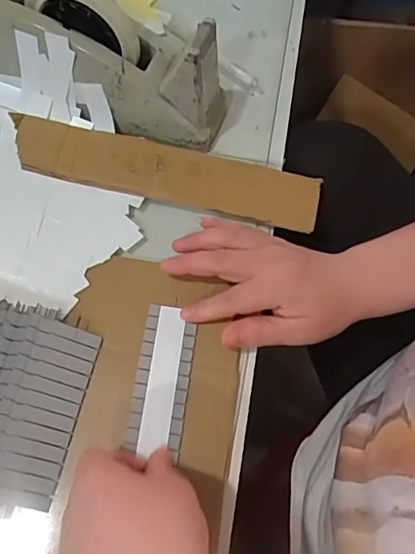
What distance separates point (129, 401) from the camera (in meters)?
0.360

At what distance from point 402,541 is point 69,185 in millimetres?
353

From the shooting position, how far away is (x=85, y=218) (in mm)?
421

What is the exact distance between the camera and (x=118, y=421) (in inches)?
13.92

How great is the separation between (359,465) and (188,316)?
16.0 cm

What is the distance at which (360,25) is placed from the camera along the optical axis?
34.94 inches

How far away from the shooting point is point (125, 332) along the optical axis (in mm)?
386

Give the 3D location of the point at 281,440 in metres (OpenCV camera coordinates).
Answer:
(0.162, 0.363, 1.112)

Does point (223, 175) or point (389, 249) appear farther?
point (223, 175)

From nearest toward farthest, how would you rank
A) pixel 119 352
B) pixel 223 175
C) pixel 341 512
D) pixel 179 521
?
pixel 179 521, pixel 341 512, pixel 119 352, pixel 223 175

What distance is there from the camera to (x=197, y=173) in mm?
432

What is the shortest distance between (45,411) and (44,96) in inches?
11.15

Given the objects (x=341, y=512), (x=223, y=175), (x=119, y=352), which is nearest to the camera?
(x=341, y=512)

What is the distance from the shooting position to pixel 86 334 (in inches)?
14.74

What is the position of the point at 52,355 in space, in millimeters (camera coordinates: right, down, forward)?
(-115, 58, 359)

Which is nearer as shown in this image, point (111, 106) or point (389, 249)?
point (389, 249)

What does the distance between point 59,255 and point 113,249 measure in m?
0.046

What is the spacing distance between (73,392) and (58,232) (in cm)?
13.9

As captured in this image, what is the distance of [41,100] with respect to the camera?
451mm

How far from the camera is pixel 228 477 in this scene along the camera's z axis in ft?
1.145

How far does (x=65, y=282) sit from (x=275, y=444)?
2.779ft

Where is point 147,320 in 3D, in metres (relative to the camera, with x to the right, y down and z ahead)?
(-0.047, 0.035, 0.387)

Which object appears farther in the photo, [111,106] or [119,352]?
[111,106]
